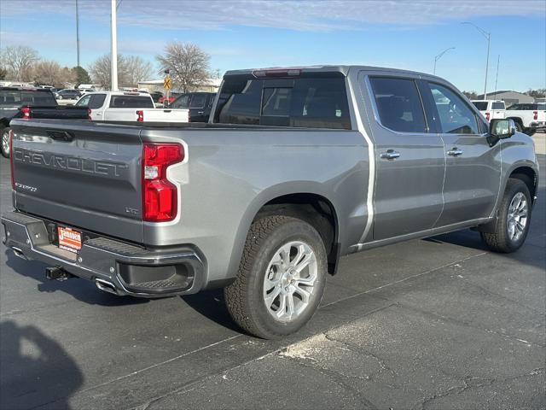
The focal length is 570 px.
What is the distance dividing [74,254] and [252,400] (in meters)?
1.56

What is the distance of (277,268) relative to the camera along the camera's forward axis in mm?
4121

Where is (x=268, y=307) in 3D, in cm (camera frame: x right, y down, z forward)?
(-3, 72, 402)

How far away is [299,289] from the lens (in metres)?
4.29

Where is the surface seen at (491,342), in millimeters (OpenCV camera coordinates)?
(1643, 1028, 4293)

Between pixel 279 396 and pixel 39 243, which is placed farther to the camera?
pixel 39 243

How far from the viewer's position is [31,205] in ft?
14.1

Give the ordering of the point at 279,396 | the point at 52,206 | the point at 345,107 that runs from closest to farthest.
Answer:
the point at 279,396 < the point at 52,206 < the point at 345,107

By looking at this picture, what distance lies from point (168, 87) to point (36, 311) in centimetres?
2464

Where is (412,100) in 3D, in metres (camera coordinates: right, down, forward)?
(1.31, -0.98, 5.37)

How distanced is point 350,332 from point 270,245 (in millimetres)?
1010

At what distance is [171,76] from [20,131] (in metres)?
53.9

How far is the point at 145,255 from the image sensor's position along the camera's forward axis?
334 cm

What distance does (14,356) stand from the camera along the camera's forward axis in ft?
12.6

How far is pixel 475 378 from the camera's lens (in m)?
3.70

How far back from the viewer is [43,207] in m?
4.16

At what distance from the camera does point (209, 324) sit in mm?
4473

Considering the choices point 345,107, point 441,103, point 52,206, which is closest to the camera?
point 52,206

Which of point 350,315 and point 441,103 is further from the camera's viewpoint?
point 441,103

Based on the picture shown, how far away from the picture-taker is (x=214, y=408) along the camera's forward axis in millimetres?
3234

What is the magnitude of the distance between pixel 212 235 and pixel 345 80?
2.04 meters

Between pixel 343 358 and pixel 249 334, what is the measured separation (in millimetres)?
719

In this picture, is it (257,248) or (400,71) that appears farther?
(400,71)
